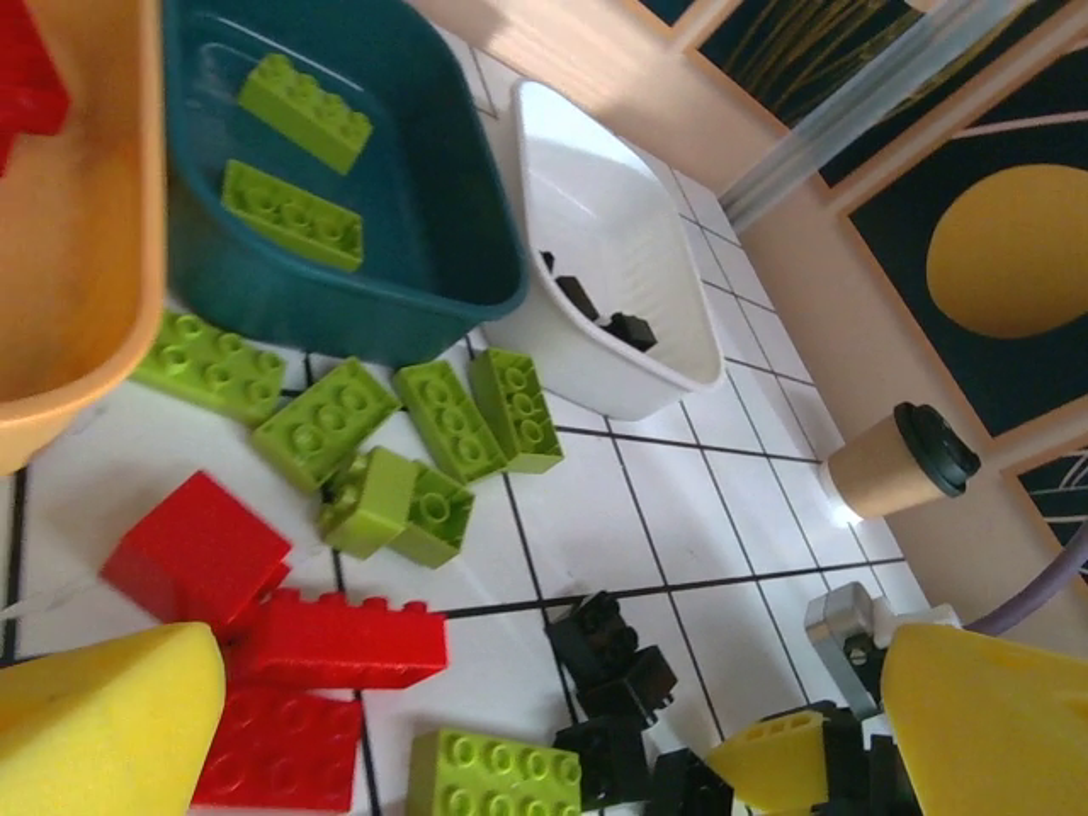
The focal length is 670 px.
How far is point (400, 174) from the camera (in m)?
0.409
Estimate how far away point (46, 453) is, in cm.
21.1
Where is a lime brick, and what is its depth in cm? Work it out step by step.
Position in the image: (198, 364)
Edges: (198, 404), (226, 332)
Apparent span = √((226 − 198)² + (404 − 332)²) = 77 px
Physical span ≈ 3.1 cm
Distance from the camera = focal length × physical span / apparent span = 670 × 3.1 / 77 = 27.0 cm
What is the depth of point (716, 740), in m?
0.346
